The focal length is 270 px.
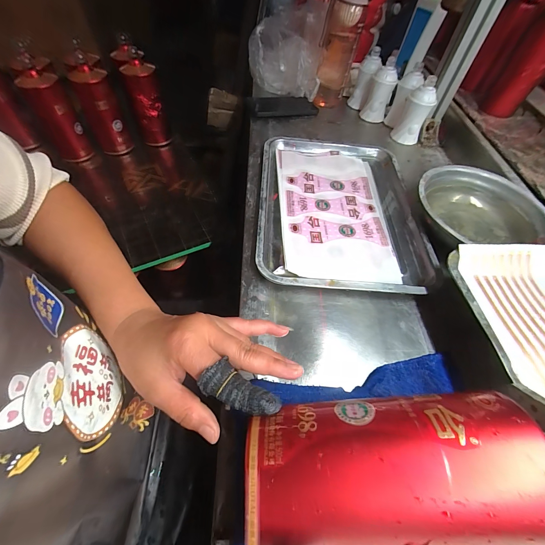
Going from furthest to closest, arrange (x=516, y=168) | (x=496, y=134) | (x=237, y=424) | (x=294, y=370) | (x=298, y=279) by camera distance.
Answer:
1. (x=496, y=134)
2. (x=516, y=168)
3. (x=298, y=279)
4. (x=237, y=424)
5. (x=294, y=370)

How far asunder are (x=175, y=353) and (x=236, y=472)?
123 mm

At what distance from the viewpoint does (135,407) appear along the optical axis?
0.235 m

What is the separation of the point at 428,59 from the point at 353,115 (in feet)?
0.879

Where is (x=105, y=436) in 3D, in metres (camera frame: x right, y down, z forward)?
(-0.131, 0.129, 0.213)

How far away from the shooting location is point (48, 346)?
0.173 metres

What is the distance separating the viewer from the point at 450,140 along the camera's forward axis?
0.682 meters

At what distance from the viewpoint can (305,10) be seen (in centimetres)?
66.6

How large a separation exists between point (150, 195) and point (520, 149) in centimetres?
85.1

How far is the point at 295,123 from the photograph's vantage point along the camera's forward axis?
2.040 feet

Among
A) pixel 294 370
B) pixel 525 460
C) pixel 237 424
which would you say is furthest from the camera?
pixel 237 424

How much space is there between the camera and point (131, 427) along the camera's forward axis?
21.9cm

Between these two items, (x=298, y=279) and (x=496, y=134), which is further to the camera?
(x=496, y=134)

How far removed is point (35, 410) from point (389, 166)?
59.2cm

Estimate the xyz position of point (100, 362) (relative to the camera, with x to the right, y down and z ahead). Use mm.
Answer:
(-145, 77, 230)

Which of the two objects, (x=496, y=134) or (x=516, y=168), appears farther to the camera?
(x=496, y=134)

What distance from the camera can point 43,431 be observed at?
16.1 centimetres

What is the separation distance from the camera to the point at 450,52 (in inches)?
20.50

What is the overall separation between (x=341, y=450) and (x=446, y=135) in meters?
0.800

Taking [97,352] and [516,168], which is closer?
[97,352]

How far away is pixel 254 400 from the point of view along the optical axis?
191mm

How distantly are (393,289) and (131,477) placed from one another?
0.327m

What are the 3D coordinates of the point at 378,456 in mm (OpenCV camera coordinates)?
(61, 107, 158)
